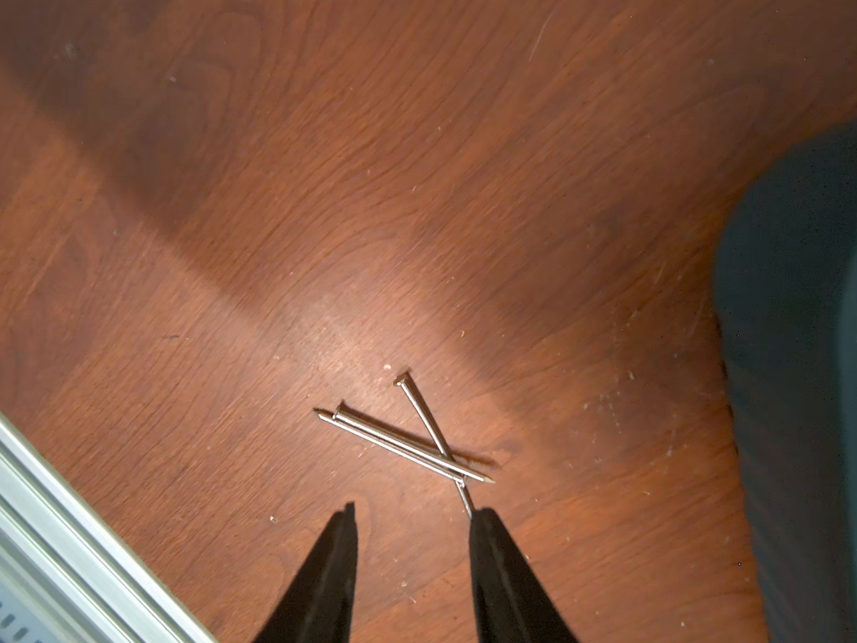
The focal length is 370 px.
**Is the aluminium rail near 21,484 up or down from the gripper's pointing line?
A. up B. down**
B. down

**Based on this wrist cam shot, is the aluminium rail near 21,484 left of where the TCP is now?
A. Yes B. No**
A. Yes

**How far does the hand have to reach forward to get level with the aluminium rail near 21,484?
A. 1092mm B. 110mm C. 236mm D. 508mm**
B. 110mm

